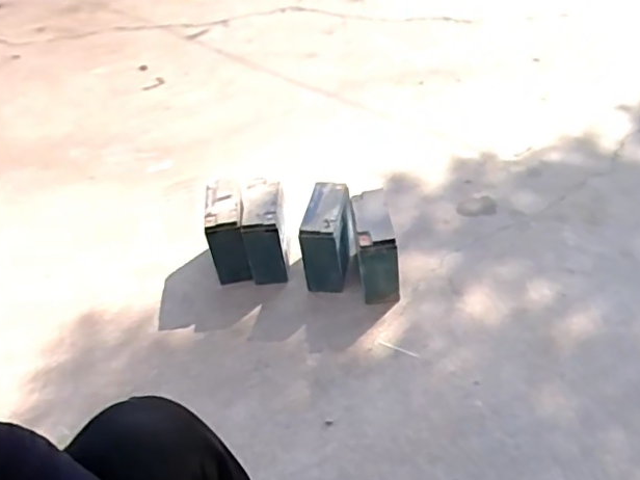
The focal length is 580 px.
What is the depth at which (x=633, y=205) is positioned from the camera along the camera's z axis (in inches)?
53.64

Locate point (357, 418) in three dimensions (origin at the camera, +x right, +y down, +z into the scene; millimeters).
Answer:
(65, 307, 996)

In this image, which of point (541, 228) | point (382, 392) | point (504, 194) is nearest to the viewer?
point (382, 392)

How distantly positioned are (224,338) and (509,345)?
0.551 m

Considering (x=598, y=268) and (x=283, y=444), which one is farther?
(x=598, y=268)

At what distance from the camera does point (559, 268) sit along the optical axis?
122.5 centimetres

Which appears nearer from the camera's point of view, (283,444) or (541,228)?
(283,444)

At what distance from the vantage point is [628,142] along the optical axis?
161.8cm

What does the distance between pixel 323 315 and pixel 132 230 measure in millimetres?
513

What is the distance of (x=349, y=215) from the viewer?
4.279 feet

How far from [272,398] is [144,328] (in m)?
0.329

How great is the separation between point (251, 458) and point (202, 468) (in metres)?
0.543

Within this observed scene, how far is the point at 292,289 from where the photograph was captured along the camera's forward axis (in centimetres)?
124.2

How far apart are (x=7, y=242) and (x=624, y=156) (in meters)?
1.590

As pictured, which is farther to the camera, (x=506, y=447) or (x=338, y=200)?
(x=338, y=200)

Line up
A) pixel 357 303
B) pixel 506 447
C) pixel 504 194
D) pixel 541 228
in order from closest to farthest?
pixel 506 447 → pixel 357 303 → pixel 541 228 → pixel 504 194

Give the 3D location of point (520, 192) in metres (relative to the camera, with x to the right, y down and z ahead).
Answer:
(0.512, -0.121, 1.476)

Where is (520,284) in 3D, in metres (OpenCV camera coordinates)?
(0.420, 0.093, 1.211)

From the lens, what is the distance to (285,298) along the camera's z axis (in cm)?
122.3

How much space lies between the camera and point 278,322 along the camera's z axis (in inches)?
46.34

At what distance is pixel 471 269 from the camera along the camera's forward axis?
1.271 meters

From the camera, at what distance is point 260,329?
116.3 centimetres

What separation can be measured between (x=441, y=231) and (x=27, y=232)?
975mm
